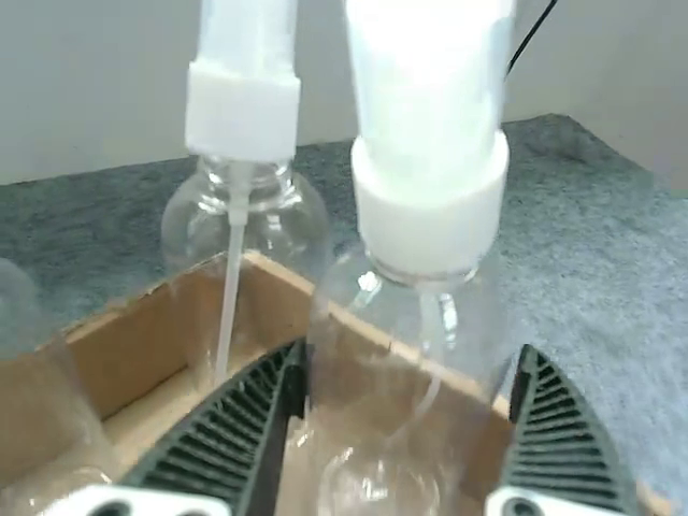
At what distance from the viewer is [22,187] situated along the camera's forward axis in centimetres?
27.1

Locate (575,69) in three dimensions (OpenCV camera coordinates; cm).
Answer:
(18.0, -15.5, 40.0)

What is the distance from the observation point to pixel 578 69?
0.401 metres

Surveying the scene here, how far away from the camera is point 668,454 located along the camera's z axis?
0.562 feet

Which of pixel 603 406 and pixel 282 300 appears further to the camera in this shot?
pixel 603 406

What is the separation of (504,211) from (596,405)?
0.136m

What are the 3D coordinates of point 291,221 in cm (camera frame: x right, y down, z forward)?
(-1.5, -0.9, 11.4)

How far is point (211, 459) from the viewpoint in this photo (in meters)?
0.084

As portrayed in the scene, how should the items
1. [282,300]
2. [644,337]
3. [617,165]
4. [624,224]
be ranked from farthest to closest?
[617,165] > [624,224] > [644,337] > [282,300]

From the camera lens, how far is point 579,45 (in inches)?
15.22

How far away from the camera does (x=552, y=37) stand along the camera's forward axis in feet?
1.222

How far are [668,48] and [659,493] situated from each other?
1.344 feet

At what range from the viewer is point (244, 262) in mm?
116

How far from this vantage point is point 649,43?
412 millimetres

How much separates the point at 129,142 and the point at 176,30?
7.1 centimetres

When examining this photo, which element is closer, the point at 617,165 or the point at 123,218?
the point at 123,218
